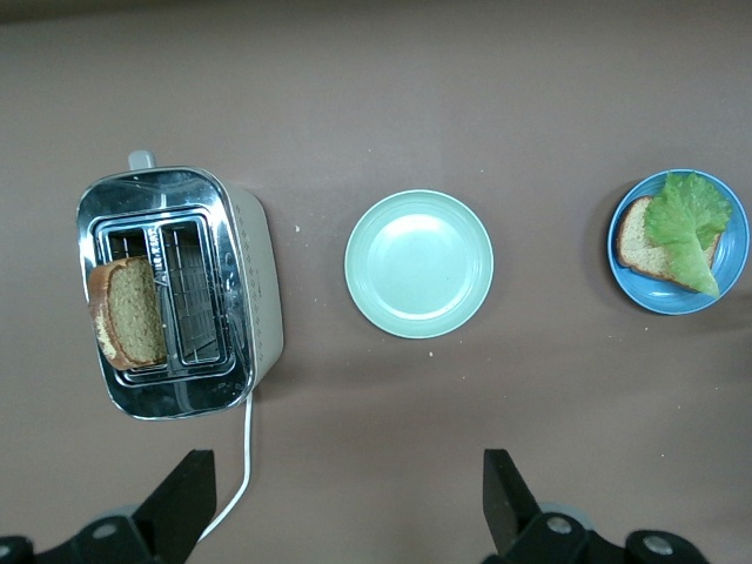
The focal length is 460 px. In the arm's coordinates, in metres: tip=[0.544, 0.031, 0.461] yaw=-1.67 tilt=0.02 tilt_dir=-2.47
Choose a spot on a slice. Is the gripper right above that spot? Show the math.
Slice: pixel (123, 306)
Spot straight below the gripper: (367, 298)
Error right in the picture ~ -0.221 m
Error up in the picture ~ 0.023 m
Picture right, in the arm's axes = (cos(yaw), sin(yaw)) = (cos(-1.67), sin(-1.67)) = (-0.099, -0.995)
Picture up, in the arm's axes = (-sin(yaw), cos(yaw)) = (0.995, -0.099)
Move = error right * picture right + error up * picture up = -0.221 * (-0.099, -0.995) + 0.023 * (0.995, -0.099) = (0.045, 0.218) m
Target = tip + move = (0.544, 0.031) + (0.045, 0.218) = (0.589, 0.249) m
Length of the move = sqrt(0.045**2 + 0.218**2) = 0.223 m
Lined up (within 0.02 m)? 0.223 >= 0.02, so no
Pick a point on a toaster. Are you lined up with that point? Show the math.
Toaster: pixel (200, 228)
Spot straight below the gripper: (367, 298)
Error right in the picture ~ -0.156 m
Error up in the picture ~ 0.093 m
Picture right, in the arm's axes = (cos(yaw), sin(yaw)) = (cos(-1.67), sin(-1.67)) = (-0.099, -0.995)
Picture up, in the arm's axes = (-sin(yaw), cos(yaw)) = (0.995, -0.099)
Move = error right * picture right + error up * picture up = -0.156 * (-0.099, -0.995) + 0.093 * (0.995, -0.099) = (0.108, 0.146) m
Target = tip + move = (0.544, 0.031) + (0.108, 0.146) = (0.652, 0.177) m
Length of the move = sqrt(0.108**2 + 0.146**2) = 0.182 m
Lined up (within 0.02 m)? 0.182 >= 0.02, so no
